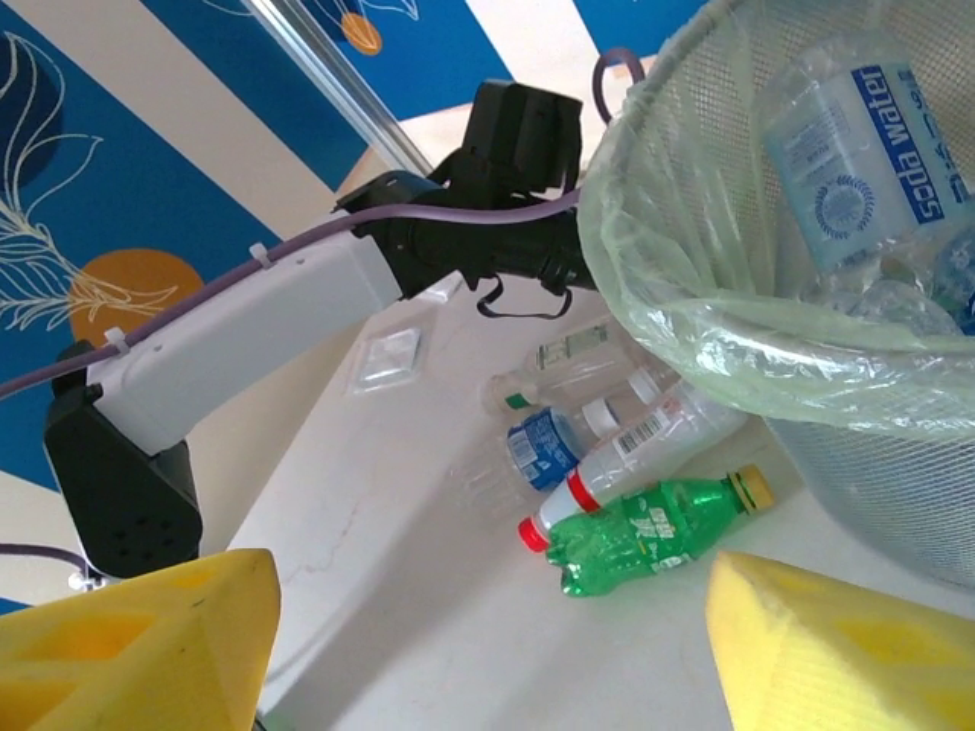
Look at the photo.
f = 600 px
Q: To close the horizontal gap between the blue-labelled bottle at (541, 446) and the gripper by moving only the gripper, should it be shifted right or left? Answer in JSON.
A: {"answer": "right"}
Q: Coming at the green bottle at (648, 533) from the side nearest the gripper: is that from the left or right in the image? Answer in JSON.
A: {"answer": "left"}
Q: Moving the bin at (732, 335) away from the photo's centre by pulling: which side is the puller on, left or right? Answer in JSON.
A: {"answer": "right"}
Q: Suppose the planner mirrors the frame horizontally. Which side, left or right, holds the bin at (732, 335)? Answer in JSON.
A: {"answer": "left"}
